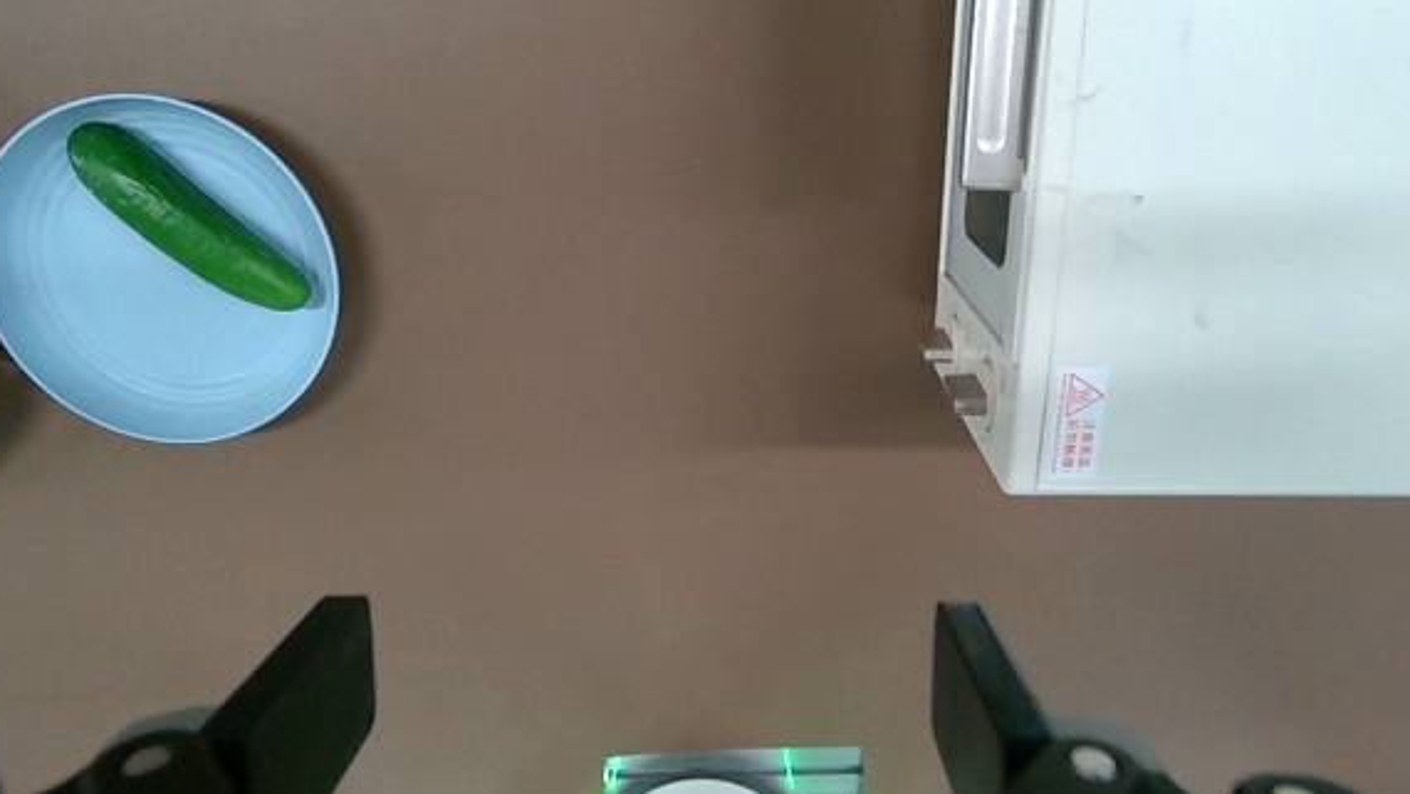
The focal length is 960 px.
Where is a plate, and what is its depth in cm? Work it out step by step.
Location: (157, 354)
Endpoints: (154, 97), (154, 439)
Span in the image = 439 - 97 = 342 px
Real span ~ 22.5 cm
Depth = focal length * real span / span in the image = 960 * 22.5 / 342 = 63.2 cm
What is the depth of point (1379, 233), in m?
0.409
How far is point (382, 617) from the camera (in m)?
0.688
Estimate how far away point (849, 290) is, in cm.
63.0
